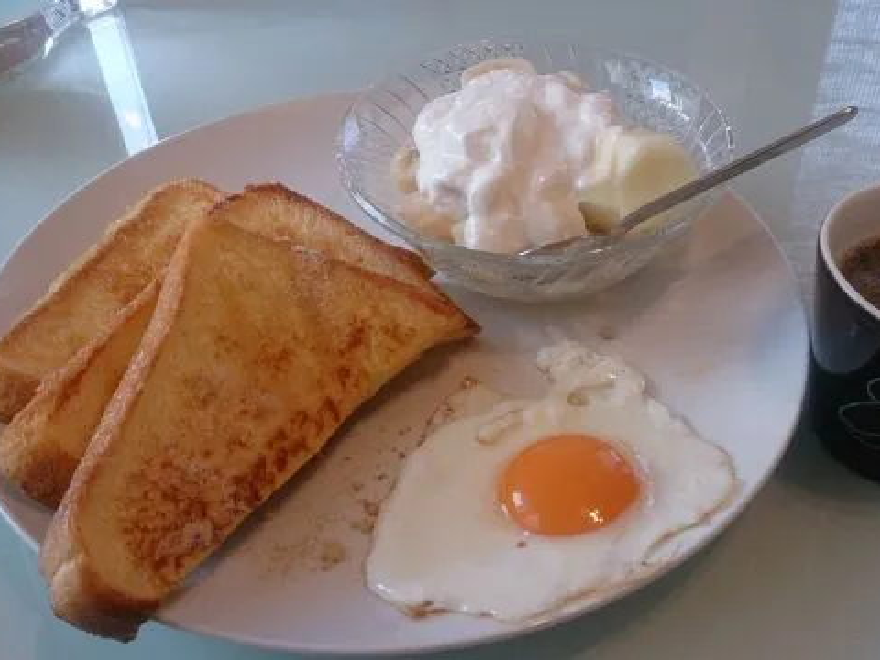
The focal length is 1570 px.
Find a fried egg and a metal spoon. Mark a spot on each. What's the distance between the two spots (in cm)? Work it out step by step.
Fried egg: pixel (547, 495), depth ≈ 41.2 cm
Metal spoon: pixel (697, 184), depth ≈ 46.9 cm
Gap across the image ≈ 9.8 cm
Depth gap = 46.9 - 41.2 = 5.7 cm
Total distance = sqrt(gap across the image^2 + depth gap^2) = sqrt(9.8^2 + 5.7^2) = 11.3 cm
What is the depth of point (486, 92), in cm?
47.7
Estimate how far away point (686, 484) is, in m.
0.414
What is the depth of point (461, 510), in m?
0.413
